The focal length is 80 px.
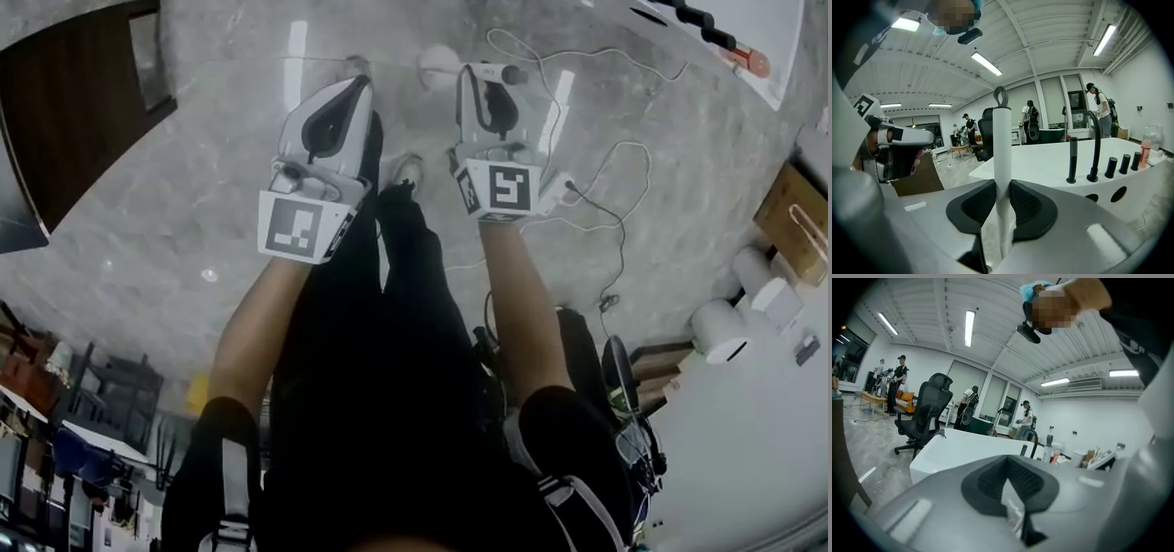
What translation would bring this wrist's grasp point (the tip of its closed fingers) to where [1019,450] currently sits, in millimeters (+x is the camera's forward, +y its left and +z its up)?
(825, -174, -384)

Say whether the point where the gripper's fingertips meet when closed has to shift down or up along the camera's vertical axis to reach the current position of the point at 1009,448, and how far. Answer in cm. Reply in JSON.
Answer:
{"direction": "down", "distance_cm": 34.5}

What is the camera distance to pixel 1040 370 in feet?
7.268

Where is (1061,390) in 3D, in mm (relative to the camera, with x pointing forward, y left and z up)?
(3015, -2491, 1069)

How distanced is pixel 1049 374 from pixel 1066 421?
2011 millimetres

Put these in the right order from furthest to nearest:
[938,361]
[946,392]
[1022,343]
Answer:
1. [938,361]
2. [1022,343]
3. [946,392]

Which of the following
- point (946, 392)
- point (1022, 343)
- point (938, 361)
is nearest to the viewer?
point (946, 392)

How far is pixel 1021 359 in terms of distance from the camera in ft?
7.584

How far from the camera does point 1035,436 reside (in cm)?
53.9

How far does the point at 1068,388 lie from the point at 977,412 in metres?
3.585

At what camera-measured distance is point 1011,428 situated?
3.653 metres

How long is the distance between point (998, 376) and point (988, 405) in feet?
4.506

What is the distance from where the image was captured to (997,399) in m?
3.490

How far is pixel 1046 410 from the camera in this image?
390.7cm

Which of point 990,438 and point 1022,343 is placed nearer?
point 990,438

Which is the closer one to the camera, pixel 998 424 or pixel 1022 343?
pixel 1022 343

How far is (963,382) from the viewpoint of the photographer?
283.8 centimetres

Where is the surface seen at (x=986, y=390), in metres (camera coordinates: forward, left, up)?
(3.146, 0.721, 1.014)

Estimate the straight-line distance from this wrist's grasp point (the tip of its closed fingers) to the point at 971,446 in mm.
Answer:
701

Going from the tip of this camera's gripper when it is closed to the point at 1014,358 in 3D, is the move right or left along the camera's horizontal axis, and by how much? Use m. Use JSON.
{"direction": "right", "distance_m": 0.341}

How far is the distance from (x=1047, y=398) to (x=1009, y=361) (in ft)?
8.408

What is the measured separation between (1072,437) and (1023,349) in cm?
342.0

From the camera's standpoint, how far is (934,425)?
2.609ft

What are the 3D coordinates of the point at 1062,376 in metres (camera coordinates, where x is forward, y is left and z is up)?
(2.346, -2.069, 1.368)

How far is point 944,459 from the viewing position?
1.209ft

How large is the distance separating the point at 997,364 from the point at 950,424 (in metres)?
2.942

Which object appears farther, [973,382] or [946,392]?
[973,382]
